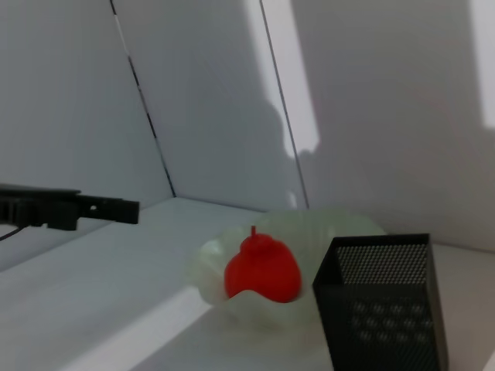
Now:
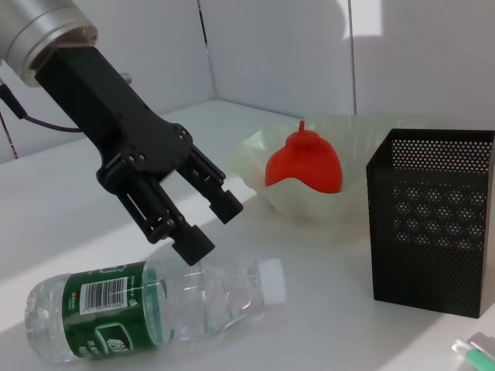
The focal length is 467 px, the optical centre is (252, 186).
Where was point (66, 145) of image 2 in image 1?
[21, 264]
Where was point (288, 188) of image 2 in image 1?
[245, 301]
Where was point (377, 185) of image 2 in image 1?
[326, 301]
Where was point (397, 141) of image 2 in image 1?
[341, 248]
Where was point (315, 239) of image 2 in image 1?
[279, 348]
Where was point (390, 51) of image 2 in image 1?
[329, 147]
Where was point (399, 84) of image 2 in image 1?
[342, 176]
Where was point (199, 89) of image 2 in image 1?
[156, 189]
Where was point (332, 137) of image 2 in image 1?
[287, 233]
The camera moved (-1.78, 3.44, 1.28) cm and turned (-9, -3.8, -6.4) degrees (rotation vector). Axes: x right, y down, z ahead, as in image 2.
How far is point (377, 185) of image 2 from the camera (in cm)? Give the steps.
Same point in image 1: (326, 301)
Lens distortion: small
Corrected for the turn = (326, 301) rotated by (9, 3.8, 6.4) degrees = (347, 236)
Parallax in y = 236 - 185 = 51 px
Pixels from centre = 236 - 186 = 50 px
Depth = (focal length × move down - pixels from centre × move ahead) / parallax = (467 × 3.44 - 50 × 1.28) / 51 = (1606.48 - 64) / 51 = 1542.48 / 51 = 30.2 cm
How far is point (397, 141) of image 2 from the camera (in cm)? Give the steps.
Same point in image 1: (341, 248)
Lens distortion: small
Corrected for the turn = (341, 248) rotated by (9, 3.8, 6.4) degrees = (369, 186)
Parallax in y = 186 - 141 = 45 px
Pixels from centre = 186 - 186 = 0 px
Depth = (focal length × move down - pixels from centre × move ahead) / parallax = (467 × 3.44 - 0 × 1.28) / 45 = (1606.48 - 0) / 45 = 1606.48 / 45 = 35.7 cm
